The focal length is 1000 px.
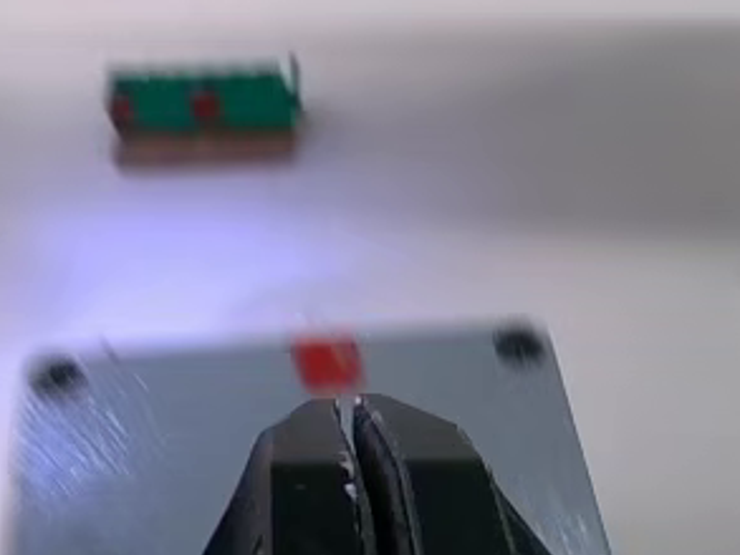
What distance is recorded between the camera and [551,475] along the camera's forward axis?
130 mm

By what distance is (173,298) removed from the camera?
0.224m

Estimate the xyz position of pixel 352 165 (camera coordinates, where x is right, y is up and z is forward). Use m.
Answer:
(-0.005, 0.028, 0.255)

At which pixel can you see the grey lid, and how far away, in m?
[114,531], 0.119 m

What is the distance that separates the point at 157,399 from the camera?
131 mm

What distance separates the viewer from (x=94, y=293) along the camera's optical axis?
224mm

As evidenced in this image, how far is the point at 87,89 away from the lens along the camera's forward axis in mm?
271

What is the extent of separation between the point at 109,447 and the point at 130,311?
98 mm

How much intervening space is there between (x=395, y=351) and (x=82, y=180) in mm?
138

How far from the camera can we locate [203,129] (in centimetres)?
25.5

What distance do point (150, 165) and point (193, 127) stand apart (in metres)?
0.015

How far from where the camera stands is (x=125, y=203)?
0.244 m

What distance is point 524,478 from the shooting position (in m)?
0.129

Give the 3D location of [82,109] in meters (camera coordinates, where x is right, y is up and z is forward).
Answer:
(-0.078, 0.046, 0.266)
